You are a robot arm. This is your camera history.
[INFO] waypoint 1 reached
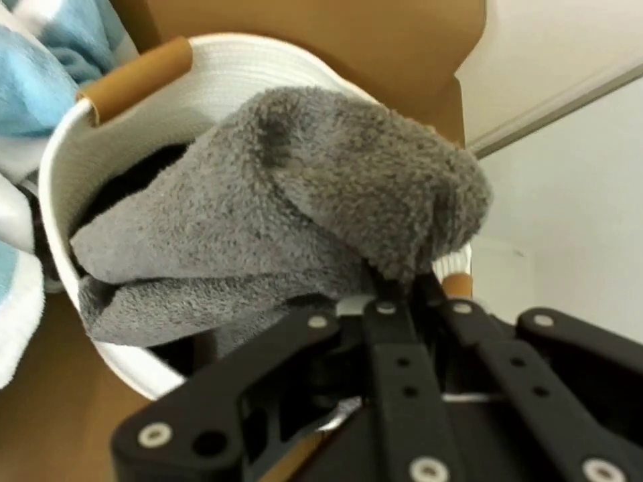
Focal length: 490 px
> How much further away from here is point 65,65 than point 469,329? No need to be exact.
30 centimeters
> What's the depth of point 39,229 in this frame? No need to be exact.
44 centimeters
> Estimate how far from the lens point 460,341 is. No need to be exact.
12 centimeters
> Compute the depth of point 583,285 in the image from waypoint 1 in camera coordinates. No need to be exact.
106 centimeters
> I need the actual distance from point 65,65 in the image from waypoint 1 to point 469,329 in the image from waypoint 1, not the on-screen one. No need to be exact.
43 centimeters
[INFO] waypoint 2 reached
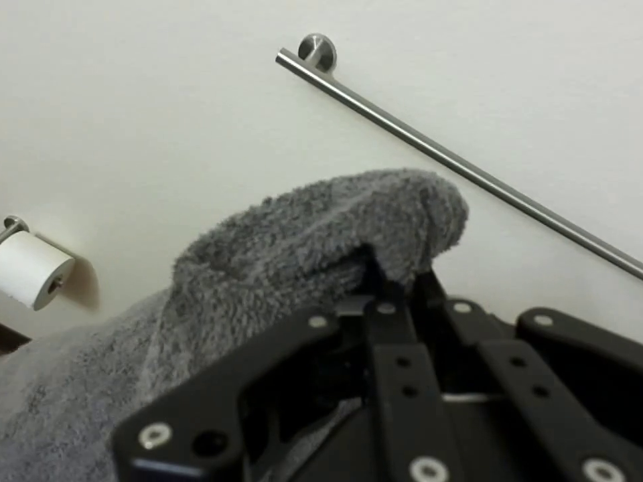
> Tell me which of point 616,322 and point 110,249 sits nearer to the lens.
point 616,322
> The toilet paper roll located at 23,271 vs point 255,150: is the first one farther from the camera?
yes
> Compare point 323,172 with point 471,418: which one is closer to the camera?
point 471,418
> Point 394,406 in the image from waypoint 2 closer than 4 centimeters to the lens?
no
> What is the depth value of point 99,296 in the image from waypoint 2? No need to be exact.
105 centimeters
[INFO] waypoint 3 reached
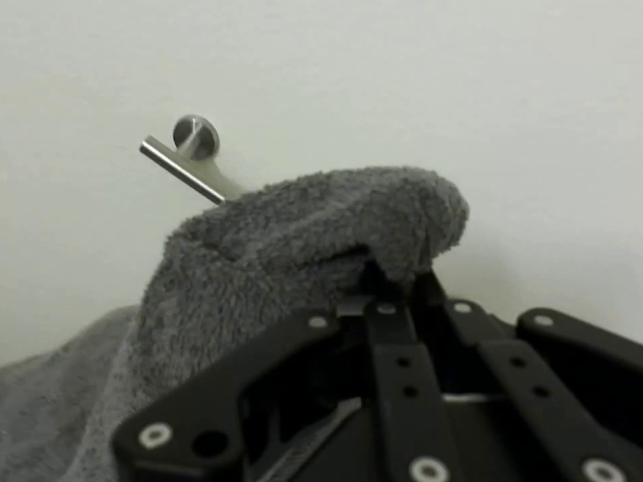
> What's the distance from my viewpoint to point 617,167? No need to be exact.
49 centimeters
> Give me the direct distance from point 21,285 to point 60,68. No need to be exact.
36 centimeters
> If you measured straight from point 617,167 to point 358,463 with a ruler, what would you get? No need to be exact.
51 centimeters
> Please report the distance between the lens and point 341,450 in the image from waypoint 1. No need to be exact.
8 centimeters
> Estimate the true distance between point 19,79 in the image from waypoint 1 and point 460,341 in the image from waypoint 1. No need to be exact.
41 centimeters
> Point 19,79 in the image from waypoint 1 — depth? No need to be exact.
39 centimeters
